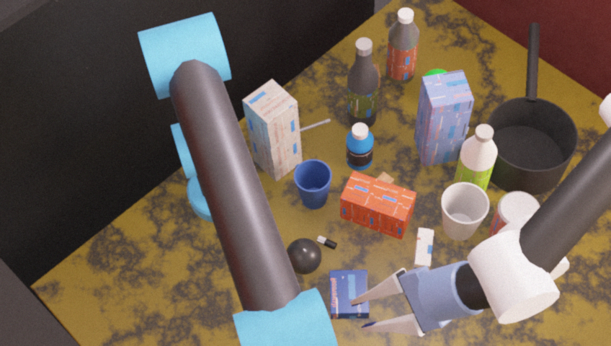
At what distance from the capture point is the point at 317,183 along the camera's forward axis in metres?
1.494

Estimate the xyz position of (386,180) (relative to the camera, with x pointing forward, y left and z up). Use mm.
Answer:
(1481, -156, -15)

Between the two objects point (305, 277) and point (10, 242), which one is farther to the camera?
point (10, 242)

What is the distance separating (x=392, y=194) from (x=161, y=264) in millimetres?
449

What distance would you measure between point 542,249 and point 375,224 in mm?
494

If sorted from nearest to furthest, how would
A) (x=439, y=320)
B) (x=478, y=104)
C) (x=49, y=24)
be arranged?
(x=439, y=320) → (x=49, y=24) → (x=478, y=104)

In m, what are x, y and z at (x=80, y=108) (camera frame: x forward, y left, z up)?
(1.448, 0.424, 0.122)

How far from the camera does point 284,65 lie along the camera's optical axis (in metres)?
1.888

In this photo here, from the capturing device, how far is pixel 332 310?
1.347m

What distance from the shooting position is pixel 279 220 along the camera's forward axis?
58.16 inches

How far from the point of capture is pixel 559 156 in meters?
1.518

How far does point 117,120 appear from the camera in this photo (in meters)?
1.549

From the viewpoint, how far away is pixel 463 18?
172.2 centimetres

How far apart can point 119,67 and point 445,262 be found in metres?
0.712

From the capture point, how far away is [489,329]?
1.347m

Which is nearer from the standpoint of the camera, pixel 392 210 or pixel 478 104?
pixel 392 210

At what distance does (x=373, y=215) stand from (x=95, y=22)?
1.970ft
